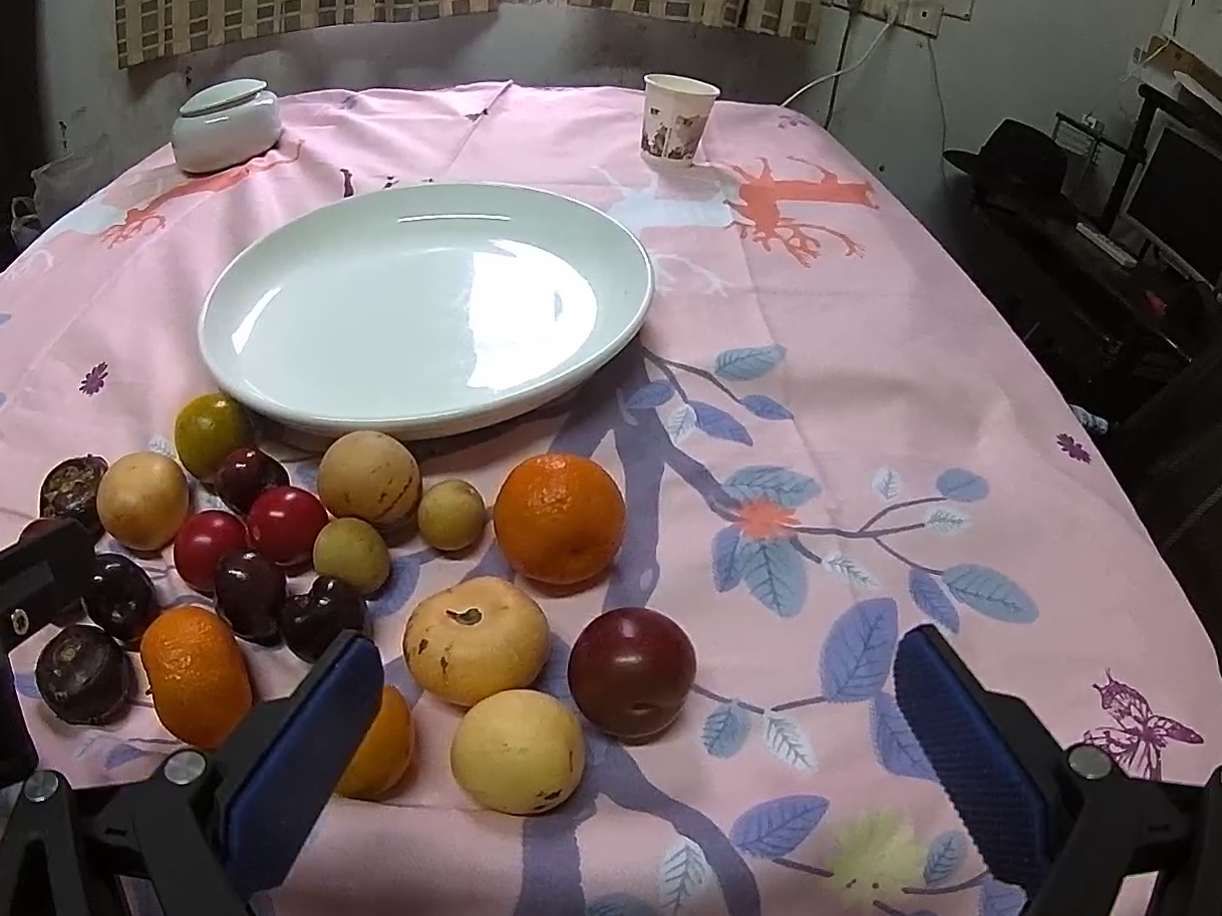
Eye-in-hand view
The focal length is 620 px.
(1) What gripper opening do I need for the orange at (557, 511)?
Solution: Probably around 4.5 centimeters.
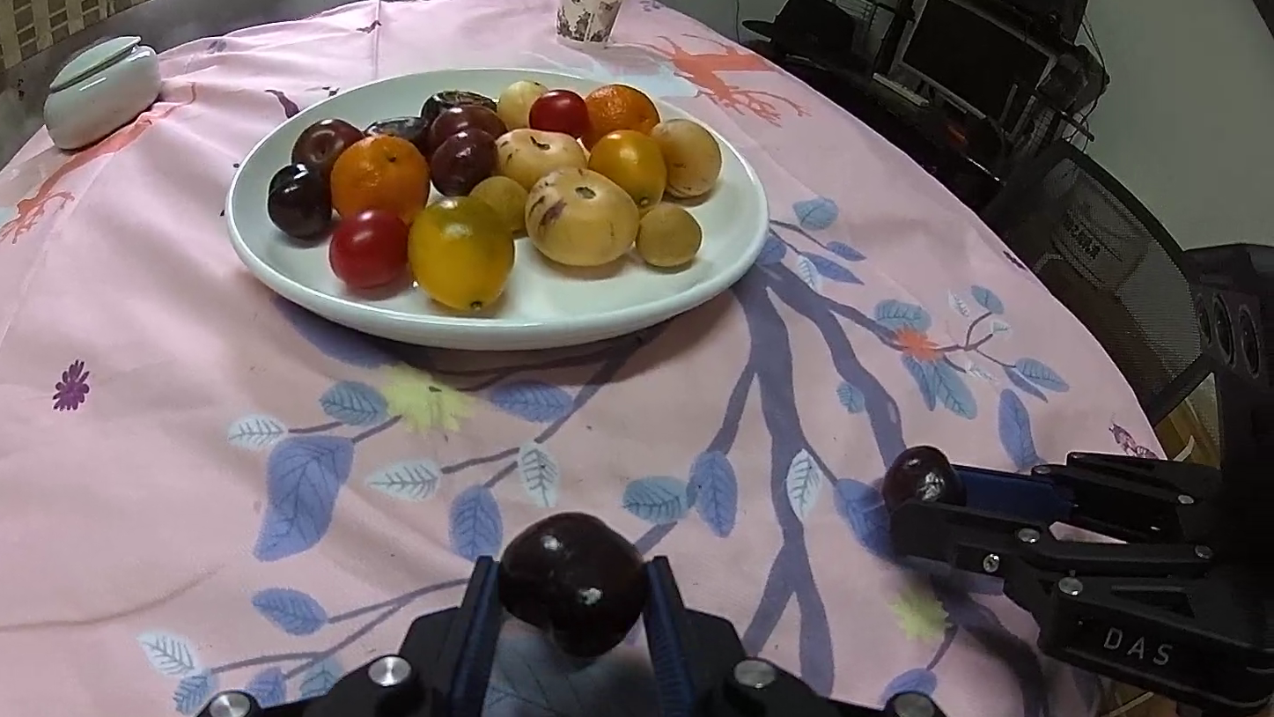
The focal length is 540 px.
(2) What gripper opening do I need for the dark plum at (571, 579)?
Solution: Probably around 3.2 centimeters.
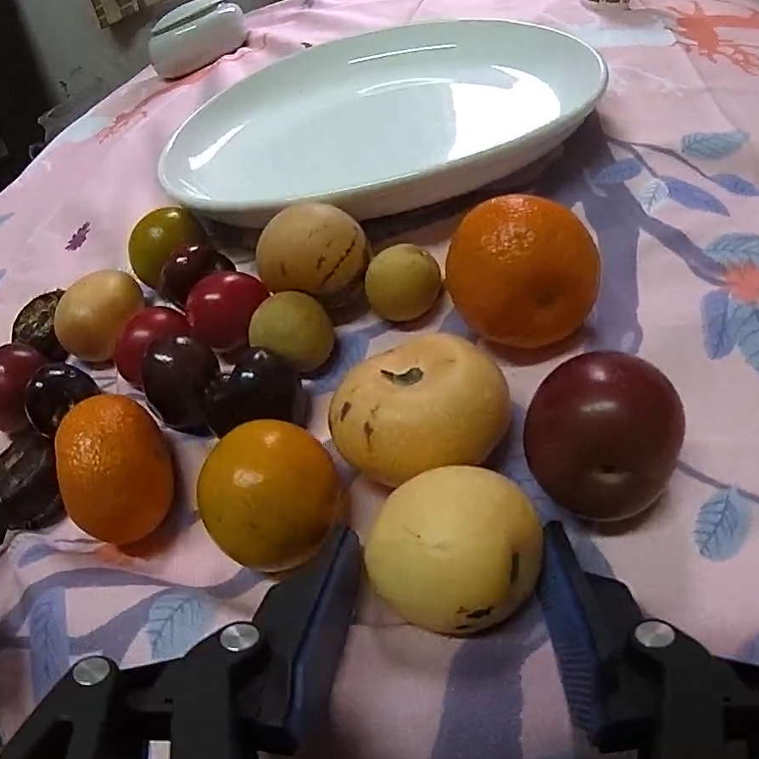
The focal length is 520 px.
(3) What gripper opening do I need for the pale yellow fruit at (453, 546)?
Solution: Probably around 3.5 centimeters.
